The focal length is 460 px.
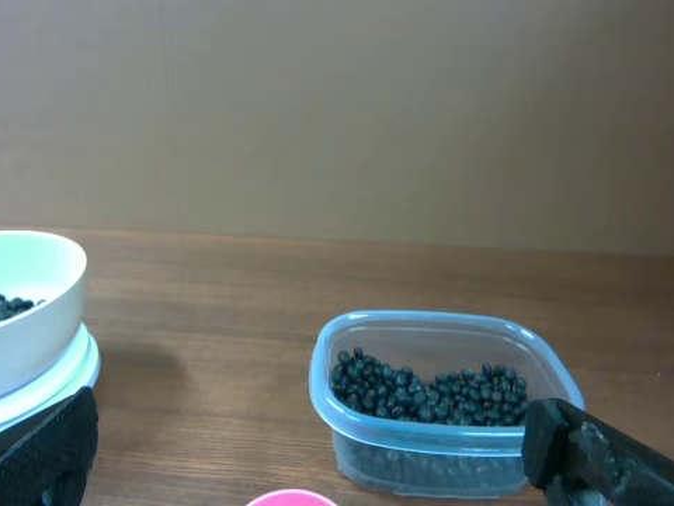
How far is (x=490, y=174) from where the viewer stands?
0.599 metres

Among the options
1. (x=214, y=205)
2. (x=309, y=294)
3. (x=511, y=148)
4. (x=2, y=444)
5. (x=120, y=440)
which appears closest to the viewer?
(x=2, y=444)

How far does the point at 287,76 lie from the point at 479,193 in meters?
0.289

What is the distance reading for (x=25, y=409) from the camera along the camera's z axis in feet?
0.952

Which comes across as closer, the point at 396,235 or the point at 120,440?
the point at 120,440

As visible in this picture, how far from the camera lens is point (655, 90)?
1.807 ft

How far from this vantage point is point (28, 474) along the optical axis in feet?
0.231

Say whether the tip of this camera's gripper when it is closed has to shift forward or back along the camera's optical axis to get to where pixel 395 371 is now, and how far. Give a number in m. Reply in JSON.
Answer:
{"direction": "forward", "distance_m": 0.245}

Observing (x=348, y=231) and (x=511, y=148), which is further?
(x=348, y=231)

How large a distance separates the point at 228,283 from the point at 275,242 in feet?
0.410

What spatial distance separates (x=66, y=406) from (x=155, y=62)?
1.814 ft

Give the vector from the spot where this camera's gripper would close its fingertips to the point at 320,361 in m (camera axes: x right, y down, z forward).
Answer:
(-0.006, 0.034, 0.195)

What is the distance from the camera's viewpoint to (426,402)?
0.322 m

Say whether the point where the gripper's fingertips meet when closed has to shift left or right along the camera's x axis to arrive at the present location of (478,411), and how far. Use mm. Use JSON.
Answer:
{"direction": "right", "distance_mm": 101}

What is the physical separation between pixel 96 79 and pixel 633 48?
63.9 centimetres

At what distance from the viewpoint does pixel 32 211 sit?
2.058ft

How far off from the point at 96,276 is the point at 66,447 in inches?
19.27

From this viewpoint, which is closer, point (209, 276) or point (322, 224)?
point (209, 276)

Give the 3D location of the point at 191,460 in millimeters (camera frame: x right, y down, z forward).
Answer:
(-98, 140, 301)

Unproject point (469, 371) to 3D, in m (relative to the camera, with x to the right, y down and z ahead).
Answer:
(0.100, 0.089, 0.346)

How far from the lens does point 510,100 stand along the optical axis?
558 mm

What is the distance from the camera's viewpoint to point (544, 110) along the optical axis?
1.845ft

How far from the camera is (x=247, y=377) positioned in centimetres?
37.9

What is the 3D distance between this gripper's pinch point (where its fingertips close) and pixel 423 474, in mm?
201

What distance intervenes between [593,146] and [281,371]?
0.478 metres

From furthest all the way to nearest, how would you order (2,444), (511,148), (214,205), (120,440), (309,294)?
(214,205)
(511,148)
(309,294)
(120,440)
(2,444)

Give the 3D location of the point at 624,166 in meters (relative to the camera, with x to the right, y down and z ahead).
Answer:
(0.366, -0.110, 0.592)
